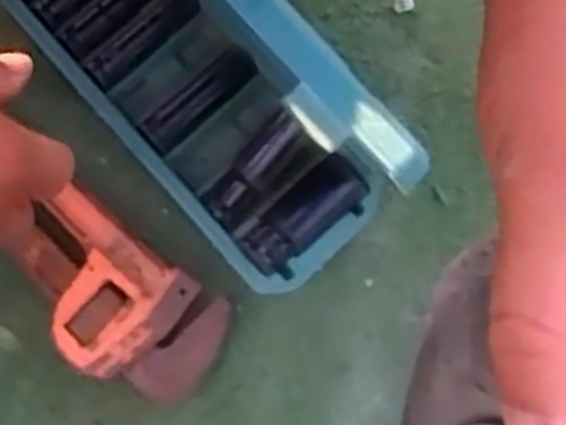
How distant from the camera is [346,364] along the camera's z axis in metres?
0.629

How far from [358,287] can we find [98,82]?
19.8 centimetres

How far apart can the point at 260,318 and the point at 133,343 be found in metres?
0.080

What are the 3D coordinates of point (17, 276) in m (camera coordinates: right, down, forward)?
(-0.161, 0.039, 0.624)

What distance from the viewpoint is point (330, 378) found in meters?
0.628

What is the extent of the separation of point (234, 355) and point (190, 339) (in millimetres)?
36

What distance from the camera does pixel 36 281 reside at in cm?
60.8

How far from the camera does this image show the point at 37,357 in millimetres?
622

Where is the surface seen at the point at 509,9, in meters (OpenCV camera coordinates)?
(0.055, -0.050, 0.254)

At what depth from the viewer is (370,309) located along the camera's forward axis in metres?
0.633

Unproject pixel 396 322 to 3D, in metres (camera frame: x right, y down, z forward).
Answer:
(0.066, 0.064, 0.632)

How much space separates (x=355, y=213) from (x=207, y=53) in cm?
13.1

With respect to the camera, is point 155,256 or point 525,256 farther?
point 155,256

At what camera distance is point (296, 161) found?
60.7 cm

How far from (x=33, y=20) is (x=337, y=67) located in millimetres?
198

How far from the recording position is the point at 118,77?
612 mm

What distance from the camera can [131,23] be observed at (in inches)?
23.96

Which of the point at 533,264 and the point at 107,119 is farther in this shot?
the point at 107,119

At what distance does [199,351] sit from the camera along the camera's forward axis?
0.604m

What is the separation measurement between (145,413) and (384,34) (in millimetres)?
274
